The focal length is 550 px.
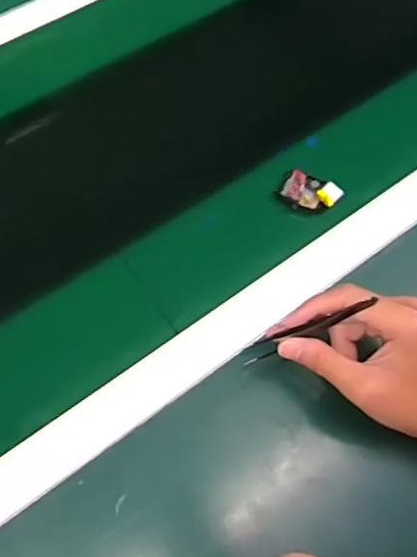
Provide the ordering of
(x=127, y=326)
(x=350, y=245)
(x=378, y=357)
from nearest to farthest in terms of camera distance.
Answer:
(x=378, y=357)
(x=127, y=326)
(x=350, y=245)

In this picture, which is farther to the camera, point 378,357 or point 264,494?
point 264,494

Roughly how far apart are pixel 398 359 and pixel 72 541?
25.7 cm

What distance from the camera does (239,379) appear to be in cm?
44.9

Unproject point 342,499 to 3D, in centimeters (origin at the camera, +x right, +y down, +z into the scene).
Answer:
(9.7, 16.0, 42.1)

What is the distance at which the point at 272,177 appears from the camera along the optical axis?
53.8cm

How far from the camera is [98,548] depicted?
1.291ft

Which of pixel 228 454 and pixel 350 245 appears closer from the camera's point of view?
pixel 228 454

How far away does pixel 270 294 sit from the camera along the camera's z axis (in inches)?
21.36

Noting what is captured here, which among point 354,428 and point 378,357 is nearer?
point 378,357

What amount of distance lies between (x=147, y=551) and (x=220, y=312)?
0.232m

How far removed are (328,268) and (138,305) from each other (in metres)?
0.182

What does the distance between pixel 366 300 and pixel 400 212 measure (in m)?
0.185

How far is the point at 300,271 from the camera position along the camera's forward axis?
0.543 m

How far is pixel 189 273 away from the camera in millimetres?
493

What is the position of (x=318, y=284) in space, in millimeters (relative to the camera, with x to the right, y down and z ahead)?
(101, 5, 520)

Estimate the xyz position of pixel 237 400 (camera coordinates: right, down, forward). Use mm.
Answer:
(22, 96, 446)

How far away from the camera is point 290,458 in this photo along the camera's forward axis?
0.434 m

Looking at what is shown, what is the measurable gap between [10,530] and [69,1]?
1.824 ft

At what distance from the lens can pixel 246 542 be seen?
41.3 centimetres

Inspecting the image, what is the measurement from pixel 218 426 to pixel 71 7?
501mm

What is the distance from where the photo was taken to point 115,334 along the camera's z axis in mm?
474

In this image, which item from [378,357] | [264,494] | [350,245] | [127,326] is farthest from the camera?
[350,245]
